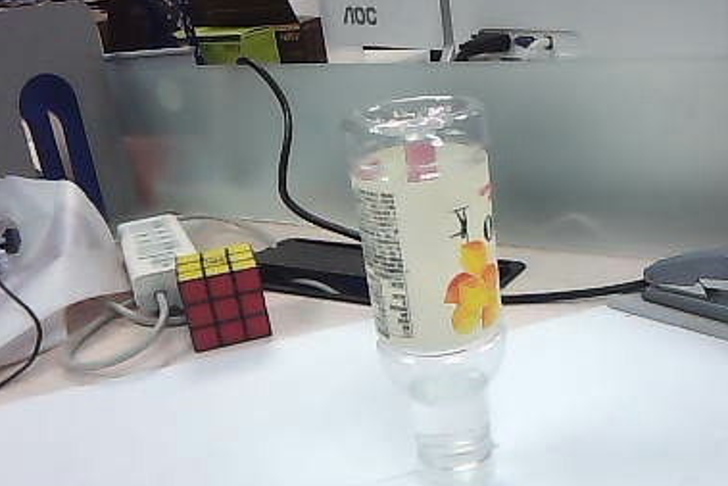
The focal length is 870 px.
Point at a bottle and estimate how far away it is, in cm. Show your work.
Position in the image: (421, 181)
Opposite edges: (374, 303), (498, 291)
Apparent size = sqrt((498 - 374)^2 + (303 - 291)^2) = 125 px
True size ≈ 5.8 cm
Distance from the camera = focal length * true size / apparent size = 870 * 5.8 / 125 = 40.4 cm
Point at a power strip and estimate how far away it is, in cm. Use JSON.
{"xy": [152, 241], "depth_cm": 77.1}
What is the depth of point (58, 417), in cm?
57.8
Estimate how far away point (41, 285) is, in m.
0.68
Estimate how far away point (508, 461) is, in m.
0.48
